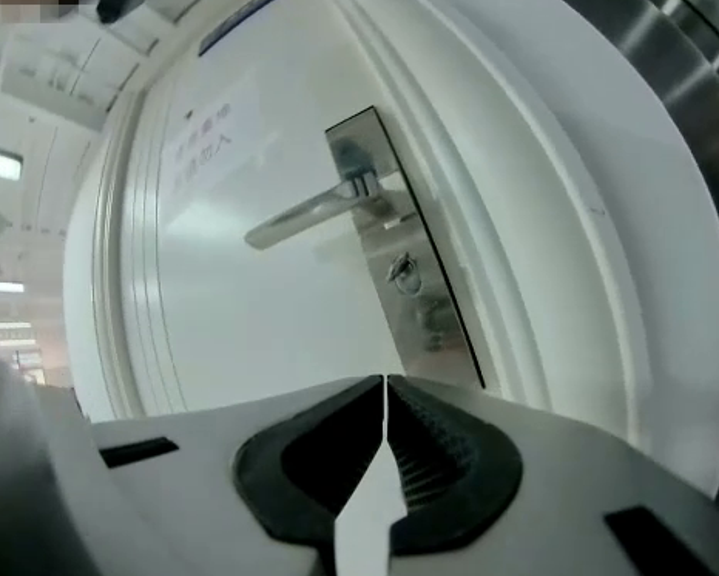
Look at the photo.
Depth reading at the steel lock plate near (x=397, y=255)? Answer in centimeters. Depth: 21.8 cm.
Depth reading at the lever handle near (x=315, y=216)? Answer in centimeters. Depth: 19.0 cm.
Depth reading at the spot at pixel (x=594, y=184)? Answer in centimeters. Depth: 11.5 cm.
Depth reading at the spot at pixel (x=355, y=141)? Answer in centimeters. Depth: 23.6 cm.
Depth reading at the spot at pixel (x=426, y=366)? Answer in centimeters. Depth: 21.3 cm.
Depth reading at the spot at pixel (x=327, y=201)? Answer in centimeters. Depth: 18.0 cm.
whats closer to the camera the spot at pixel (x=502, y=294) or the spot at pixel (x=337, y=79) It's the spot at pixel (x=502, y=294).
